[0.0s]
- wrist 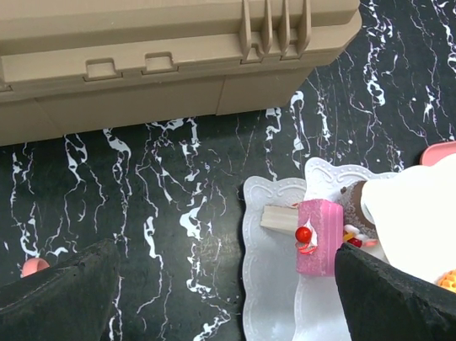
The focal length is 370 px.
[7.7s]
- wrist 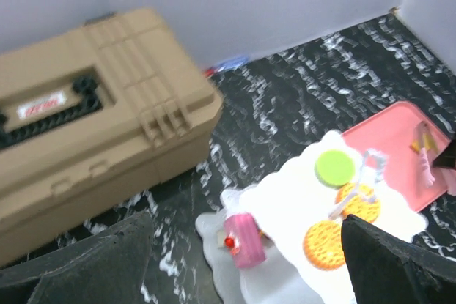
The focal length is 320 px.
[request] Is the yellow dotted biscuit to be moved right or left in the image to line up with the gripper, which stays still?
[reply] Left.
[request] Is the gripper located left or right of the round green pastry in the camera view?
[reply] Left.
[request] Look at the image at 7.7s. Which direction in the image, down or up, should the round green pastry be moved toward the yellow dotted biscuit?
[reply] Down.
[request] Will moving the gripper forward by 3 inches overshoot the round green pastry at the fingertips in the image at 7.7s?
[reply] No.
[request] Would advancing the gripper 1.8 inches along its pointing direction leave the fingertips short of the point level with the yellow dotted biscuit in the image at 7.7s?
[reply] Yes.
